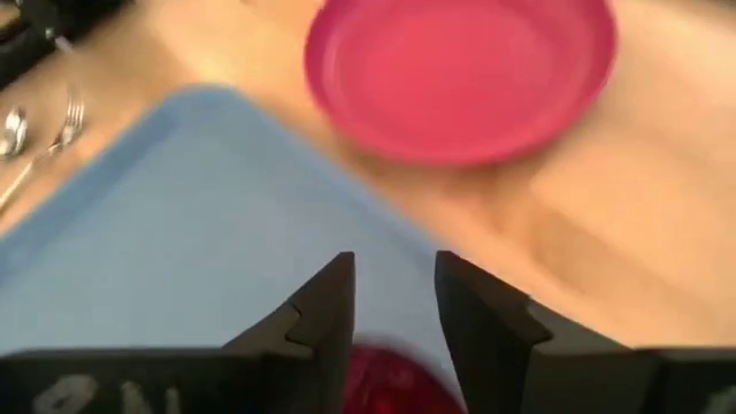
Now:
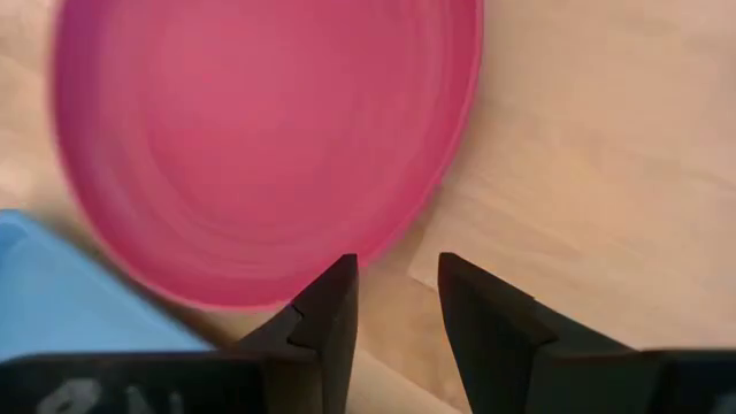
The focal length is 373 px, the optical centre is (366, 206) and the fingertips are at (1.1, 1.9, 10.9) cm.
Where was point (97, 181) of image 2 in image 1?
[325, 54]
